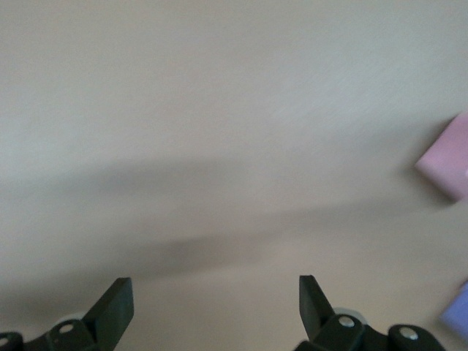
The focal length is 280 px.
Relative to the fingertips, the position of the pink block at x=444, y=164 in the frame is higher.
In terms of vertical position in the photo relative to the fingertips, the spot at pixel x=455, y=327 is further down.
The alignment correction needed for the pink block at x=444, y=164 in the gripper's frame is 20.0 centimetres right and 6.0 centimetres up.
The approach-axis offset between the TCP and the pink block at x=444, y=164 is 9.5 centimetres.
